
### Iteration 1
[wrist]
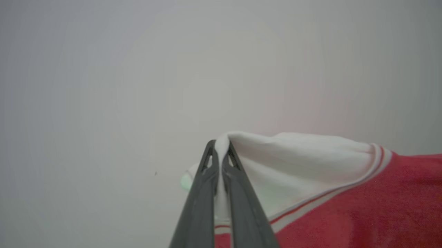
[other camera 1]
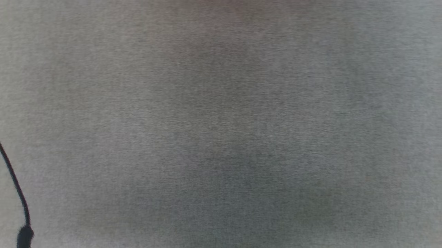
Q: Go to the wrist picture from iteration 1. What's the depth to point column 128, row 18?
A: ~266 mm.
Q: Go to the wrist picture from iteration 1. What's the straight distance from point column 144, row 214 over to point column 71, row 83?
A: ~249 mm.

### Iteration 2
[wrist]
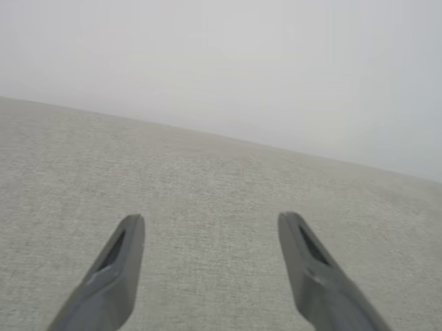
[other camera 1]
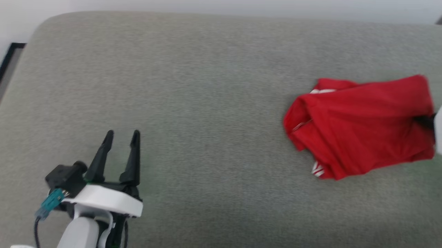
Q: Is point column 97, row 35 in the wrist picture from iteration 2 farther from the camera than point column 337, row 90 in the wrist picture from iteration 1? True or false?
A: True.
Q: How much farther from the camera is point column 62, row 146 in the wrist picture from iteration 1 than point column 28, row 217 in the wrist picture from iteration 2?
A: 41 mm.
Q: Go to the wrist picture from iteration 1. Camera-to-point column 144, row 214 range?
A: ~296 mm.
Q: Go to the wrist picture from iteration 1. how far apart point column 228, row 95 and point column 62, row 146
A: ~284 mm.
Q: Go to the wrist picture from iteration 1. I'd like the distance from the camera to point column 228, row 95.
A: ~292 mm.
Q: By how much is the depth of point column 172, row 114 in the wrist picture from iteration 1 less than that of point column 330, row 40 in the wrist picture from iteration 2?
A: 229 mm.
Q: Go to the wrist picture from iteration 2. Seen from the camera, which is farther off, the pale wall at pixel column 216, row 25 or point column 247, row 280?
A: The pale wall at pixel column 216, row 25.
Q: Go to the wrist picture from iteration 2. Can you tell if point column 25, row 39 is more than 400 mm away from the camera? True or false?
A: True.
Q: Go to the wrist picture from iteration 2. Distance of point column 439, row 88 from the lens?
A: ~578 mm.
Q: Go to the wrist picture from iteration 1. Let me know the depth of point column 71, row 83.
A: ~264 mm.
